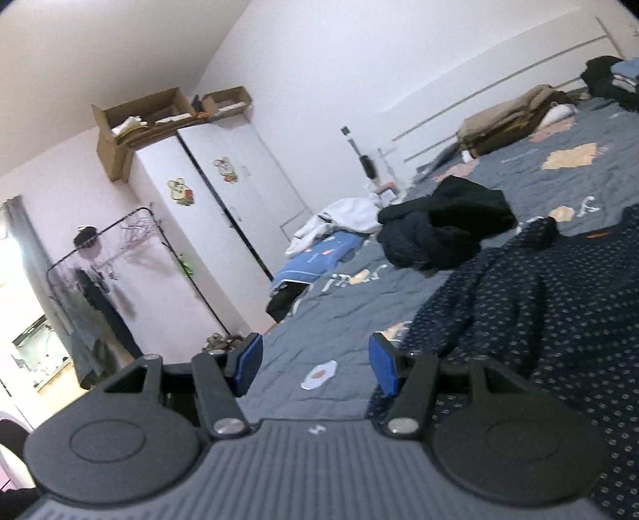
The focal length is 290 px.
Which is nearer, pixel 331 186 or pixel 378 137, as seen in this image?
pixel 378 137

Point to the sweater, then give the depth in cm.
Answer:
(539, 304), 25.2 cm

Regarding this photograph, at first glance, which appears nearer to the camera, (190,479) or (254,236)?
(190,479)

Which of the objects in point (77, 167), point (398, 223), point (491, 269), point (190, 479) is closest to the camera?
point (190, 479)

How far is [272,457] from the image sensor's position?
47mm

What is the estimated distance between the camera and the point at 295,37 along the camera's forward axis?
1.759 metres

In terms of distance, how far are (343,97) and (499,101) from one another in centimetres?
109.0

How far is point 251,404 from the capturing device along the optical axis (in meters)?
0.522

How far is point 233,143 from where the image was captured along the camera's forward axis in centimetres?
233.7

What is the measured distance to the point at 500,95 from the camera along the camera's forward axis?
3.985ft

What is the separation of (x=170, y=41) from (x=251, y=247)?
1.919 meters

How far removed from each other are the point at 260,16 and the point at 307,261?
2161mm

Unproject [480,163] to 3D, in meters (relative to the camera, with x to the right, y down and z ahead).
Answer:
(0.727, -0.466, 1.114)

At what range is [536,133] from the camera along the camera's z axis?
955 millimetres

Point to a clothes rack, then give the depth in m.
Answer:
(113, 225), 1.851 m

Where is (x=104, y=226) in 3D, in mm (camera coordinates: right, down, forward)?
(-1704, -346, 1938)

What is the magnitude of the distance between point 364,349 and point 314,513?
0.458m

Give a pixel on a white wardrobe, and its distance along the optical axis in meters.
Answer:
(223,208), 2.157 meters

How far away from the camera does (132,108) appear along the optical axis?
1.729 metres

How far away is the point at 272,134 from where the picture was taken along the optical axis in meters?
2.434
